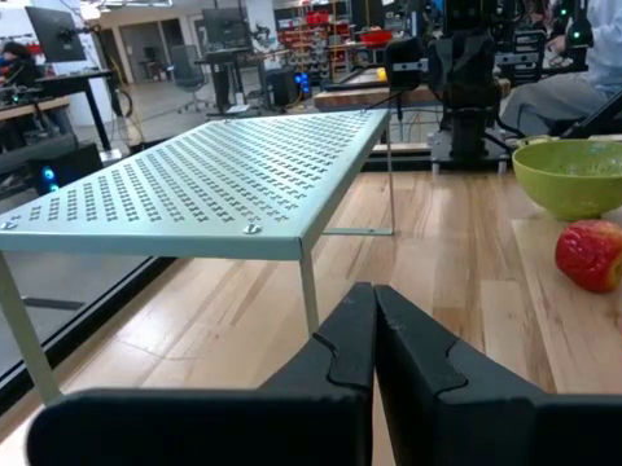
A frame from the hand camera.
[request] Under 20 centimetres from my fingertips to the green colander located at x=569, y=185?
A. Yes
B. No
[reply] B
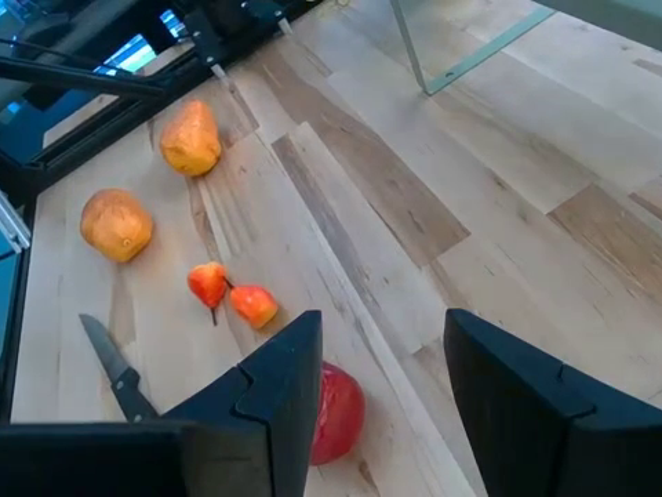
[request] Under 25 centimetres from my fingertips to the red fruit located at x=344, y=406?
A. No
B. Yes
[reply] B
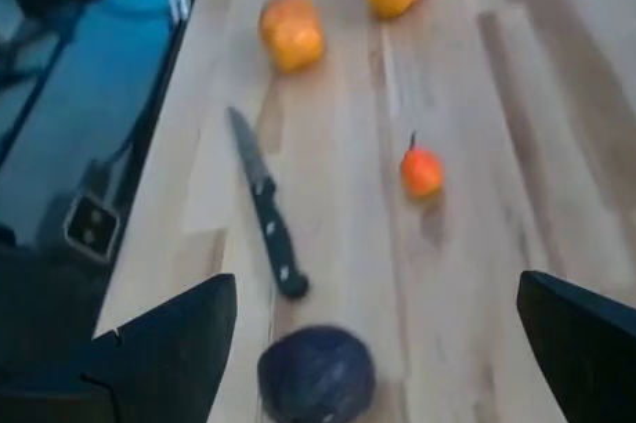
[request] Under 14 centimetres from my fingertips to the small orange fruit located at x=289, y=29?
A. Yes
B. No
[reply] B
